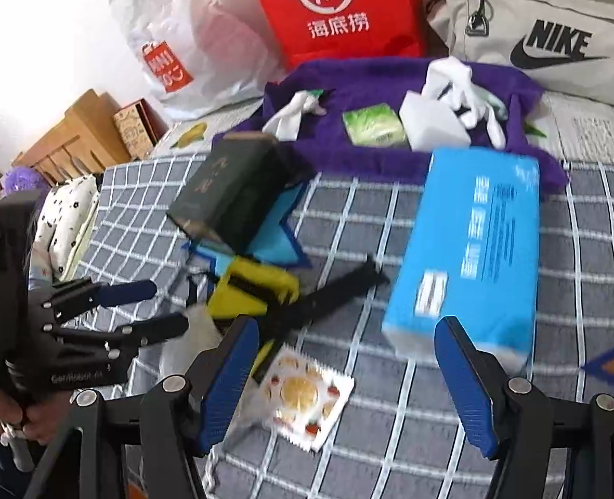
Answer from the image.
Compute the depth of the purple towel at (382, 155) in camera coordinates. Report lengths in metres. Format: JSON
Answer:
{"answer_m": 0.280}
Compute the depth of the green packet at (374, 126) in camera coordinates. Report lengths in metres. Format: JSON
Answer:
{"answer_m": 0.311}
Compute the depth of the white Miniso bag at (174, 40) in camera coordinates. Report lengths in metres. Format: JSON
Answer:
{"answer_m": 0.388}
